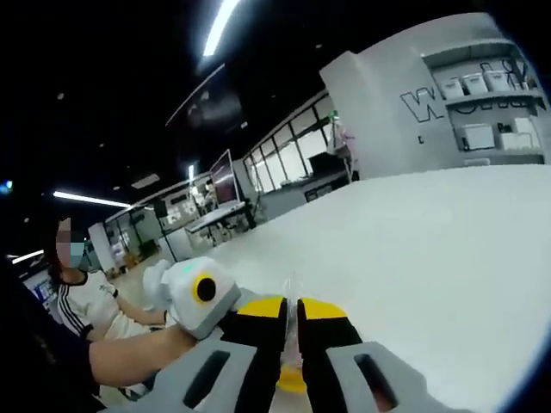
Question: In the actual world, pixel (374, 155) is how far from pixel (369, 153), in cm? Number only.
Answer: 9.1

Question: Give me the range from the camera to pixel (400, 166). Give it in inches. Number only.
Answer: 87.9

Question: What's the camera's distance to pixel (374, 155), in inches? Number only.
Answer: 96.7

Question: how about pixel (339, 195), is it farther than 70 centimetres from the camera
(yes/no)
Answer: yes

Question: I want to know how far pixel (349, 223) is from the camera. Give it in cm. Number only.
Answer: 50.9

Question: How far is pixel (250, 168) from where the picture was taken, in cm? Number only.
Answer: 578.3

